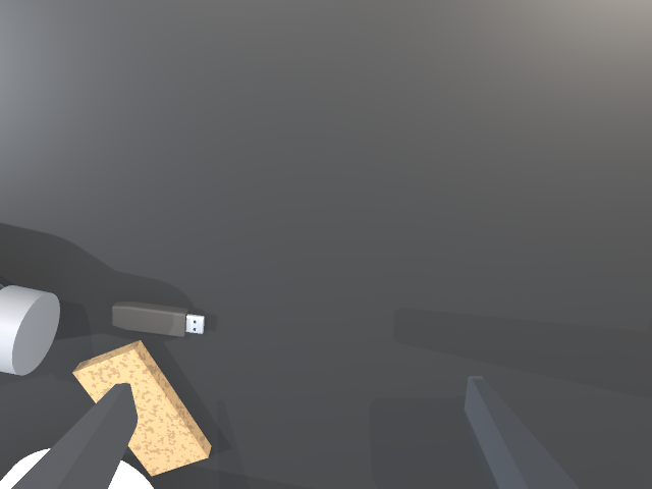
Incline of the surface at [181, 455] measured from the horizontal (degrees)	0
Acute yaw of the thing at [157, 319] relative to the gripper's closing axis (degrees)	10
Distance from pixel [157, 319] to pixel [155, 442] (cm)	6.4
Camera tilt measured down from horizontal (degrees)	68
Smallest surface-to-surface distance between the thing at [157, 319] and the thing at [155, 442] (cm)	0.7
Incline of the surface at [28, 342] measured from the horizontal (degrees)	90
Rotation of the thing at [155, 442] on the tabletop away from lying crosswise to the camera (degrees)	68
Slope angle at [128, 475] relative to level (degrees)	85
